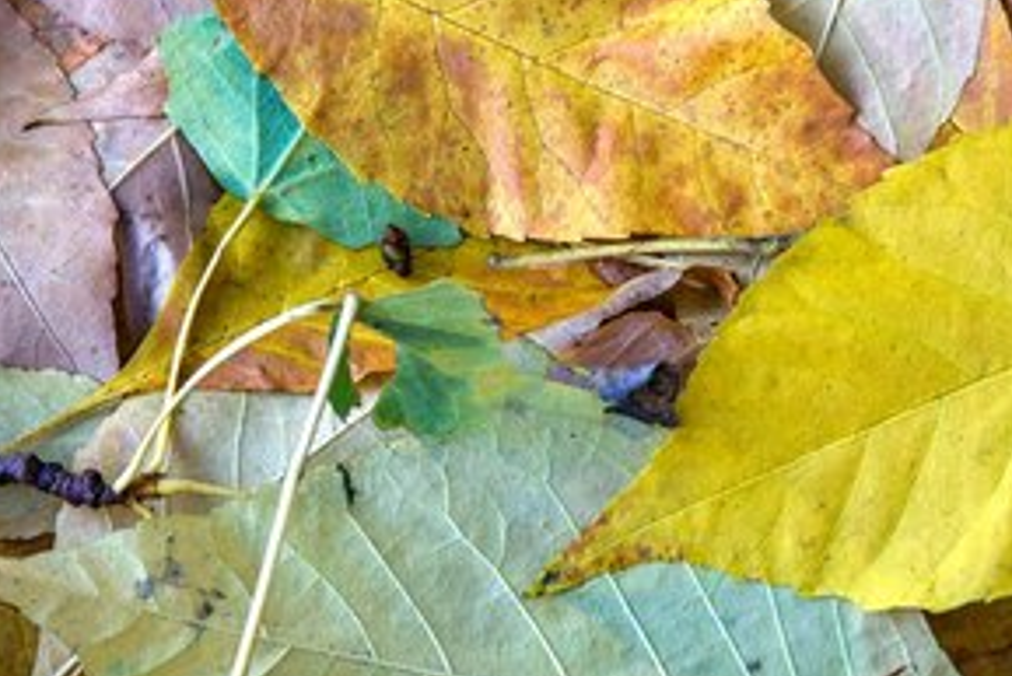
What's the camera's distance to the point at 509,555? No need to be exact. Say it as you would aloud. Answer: twenty-nine centimetres
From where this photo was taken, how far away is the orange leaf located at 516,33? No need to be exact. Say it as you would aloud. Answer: twenty-nine centimetres
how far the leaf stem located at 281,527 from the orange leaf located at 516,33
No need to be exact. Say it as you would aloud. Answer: five centimetres
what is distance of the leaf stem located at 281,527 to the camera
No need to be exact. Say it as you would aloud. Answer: twenty-eight centimetres
